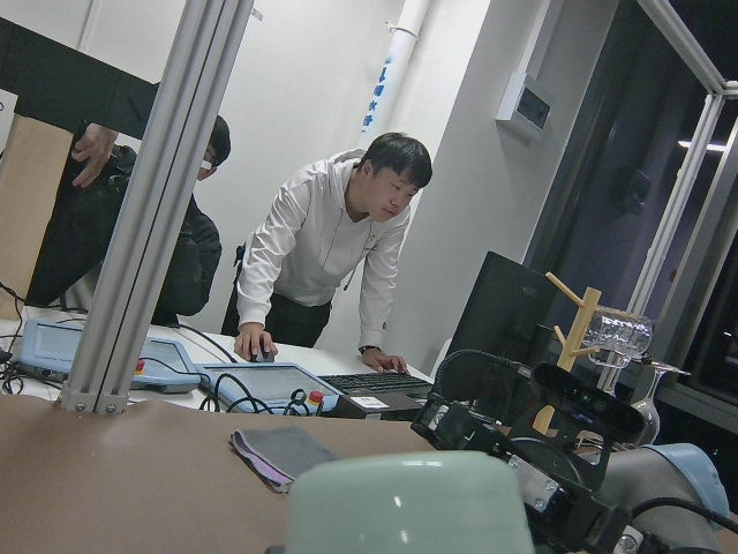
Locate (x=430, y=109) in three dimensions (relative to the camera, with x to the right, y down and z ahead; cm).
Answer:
(28.9, -80.9, 253.9)

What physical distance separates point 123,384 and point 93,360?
47mm

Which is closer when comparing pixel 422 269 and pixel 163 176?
pixel 163 176

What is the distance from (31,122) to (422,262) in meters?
1.889

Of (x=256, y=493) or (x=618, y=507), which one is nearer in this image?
(x=618, y=507)

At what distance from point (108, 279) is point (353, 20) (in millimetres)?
2387

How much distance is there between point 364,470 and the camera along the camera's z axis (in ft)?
0.414

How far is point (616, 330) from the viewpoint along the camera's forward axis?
92.9 cm

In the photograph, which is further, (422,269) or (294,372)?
(422,269)

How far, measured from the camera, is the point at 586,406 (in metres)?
0.424

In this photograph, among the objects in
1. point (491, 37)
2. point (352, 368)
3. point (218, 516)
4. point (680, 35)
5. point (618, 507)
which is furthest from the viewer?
point (491, 37)

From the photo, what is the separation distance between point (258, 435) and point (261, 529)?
0.596ft

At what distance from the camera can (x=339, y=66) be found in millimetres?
2633

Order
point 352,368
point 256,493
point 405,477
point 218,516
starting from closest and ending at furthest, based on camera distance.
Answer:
point 405,477, point 218,516, point 256,493, point 352,368

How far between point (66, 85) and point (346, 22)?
184.6 cm

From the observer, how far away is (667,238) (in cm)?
132.9

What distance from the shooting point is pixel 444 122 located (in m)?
2.476

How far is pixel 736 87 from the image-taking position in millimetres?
1269

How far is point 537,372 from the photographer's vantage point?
440 mm

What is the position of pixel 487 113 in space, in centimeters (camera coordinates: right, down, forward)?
(57.2, -81.0, 261.1)

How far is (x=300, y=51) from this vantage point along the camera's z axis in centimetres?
249.9

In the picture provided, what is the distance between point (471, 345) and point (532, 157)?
2.127 m

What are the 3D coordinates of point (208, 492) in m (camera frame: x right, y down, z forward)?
(-0.163, 0.214, 0.541)
